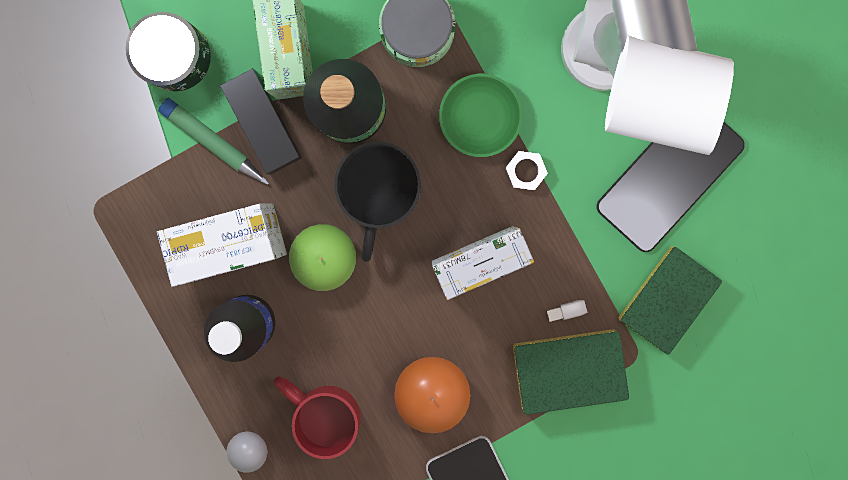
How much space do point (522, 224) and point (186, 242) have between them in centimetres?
37.6

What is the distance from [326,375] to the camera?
6.653 feet

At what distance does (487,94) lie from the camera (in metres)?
2.02

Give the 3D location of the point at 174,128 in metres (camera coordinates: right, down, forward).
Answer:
(-0.264, -0.118, 2.023)

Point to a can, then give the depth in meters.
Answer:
(168, 51), 1.911 meters

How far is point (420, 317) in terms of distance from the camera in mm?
2026

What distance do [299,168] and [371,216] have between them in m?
0.09

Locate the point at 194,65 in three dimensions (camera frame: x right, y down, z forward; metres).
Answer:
(-0.230, -0.175, 1.915)

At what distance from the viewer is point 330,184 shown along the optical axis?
2.02 m

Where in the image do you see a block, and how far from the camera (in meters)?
(261, 121), 1.969 meters

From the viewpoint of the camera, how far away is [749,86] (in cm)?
202.1

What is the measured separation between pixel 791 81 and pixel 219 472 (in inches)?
43.98

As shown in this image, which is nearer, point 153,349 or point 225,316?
point 225,316

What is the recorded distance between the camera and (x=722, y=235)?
6.643ft

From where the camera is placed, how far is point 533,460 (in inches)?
79.91

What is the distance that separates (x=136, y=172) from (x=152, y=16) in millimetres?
850

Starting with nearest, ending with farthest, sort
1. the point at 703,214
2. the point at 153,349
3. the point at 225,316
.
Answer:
the point at 225,316 < the point at 703,214 < the point at 153,349

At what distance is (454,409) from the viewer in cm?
196.2

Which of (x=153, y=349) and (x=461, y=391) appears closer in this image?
(x=461, y=391)
